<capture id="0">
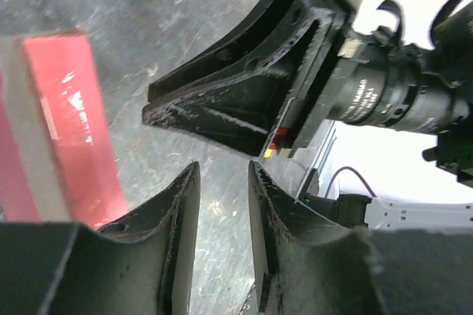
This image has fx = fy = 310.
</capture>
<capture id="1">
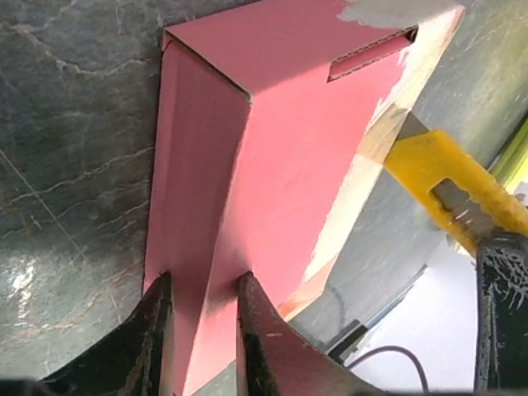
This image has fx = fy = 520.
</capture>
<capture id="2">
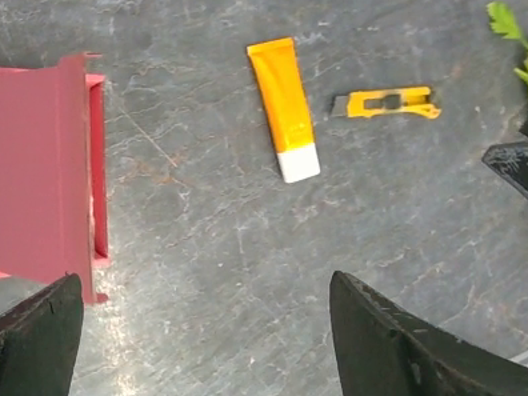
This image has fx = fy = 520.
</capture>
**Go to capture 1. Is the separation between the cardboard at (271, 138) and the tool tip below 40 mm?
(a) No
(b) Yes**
a

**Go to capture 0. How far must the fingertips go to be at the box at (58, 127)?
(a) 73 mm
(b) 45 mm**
a

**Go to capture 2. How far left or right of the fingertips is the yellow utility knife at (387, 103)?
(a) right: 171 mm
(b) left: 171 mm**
a

